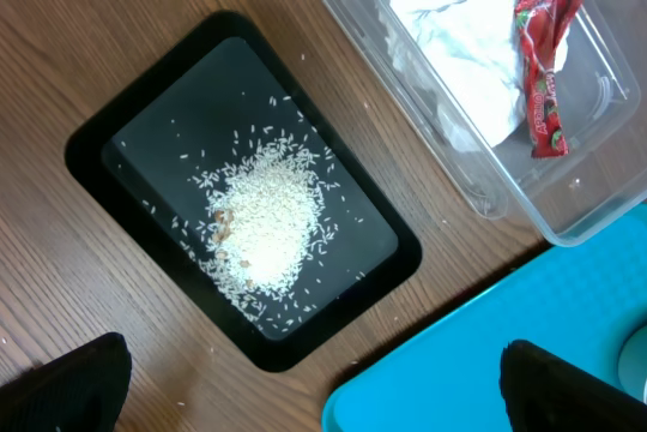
### alignment move for the black tray near 200,96? Roughly is fine. Don't use digits.
ten centimetres to the left and two centimetres up

### Would the black tray near 200,96 remain out ahead of the end effector after it moves 12 centimetres forward?
yep

